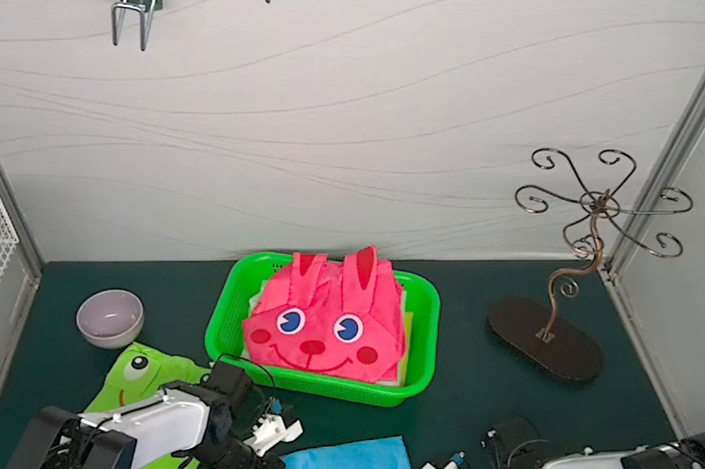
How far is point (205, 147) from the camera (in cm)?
107.0
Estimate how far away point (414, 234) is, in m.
1.20
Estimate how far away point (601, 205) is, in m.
0.87
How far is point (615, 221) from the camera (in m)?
0.86
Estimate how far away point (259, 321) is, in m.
1.07
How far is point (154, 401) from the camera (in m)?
0.65
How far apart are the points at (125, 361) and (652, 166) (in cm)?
99.9
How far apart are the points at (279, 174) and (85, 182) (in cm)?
35.2
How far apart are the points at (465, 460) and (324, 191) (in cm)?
54.5
